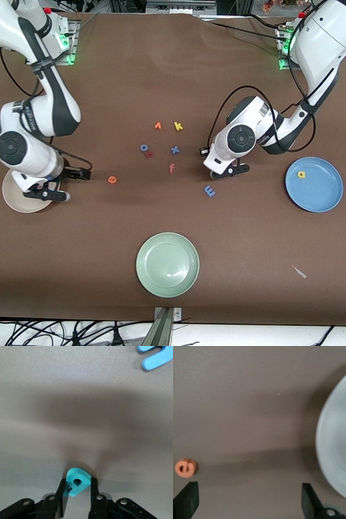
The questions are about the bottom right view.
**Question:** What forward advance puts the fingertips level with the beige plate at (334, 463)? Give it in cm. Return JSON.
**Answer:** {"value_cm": 6.0}

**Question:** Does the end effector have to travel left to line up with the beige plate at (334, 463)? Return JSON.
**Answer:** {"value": false}

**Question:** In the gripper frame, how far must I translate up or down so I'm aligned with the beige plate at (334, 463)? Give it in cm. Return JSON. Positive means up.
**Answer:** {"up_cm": 0.1}

